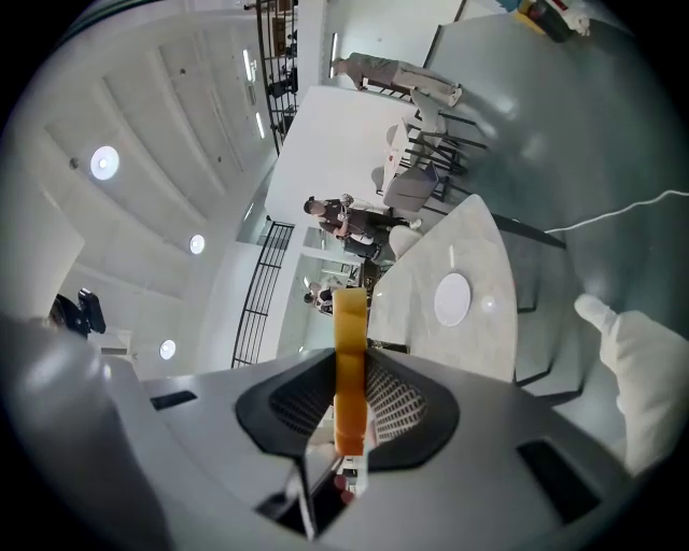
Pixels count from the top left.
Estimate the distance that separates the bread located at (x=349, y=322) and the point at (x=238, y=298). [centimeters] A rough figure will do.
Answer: 512cm
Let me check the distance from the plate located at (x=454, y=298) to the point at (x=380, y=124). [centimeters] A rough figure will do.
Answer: 284cm
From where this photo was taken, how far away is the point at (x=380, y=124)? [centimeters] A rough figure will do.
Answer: 197cm
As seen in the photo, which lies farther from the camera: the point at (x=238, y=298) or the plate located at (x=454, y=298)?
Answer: the point at (x=238, y=298)
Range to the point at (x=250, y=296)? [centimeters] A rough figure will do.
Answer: 417cm
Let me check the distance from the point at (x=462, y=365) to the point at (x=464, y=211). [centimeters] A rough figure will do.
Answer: 44cm
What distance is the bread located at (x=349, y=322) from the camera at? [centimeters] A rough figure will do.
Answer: 10cm
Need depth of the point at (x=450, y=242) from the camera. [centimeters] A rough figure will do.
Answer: 49cm
